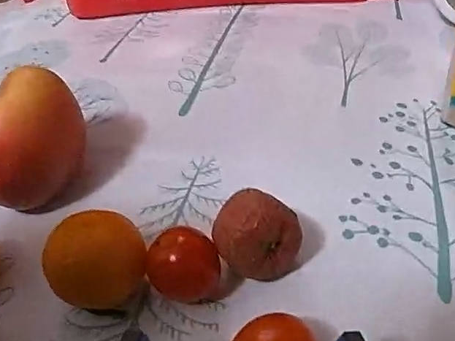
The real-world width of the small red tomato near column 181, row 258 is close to 2.6 cm.
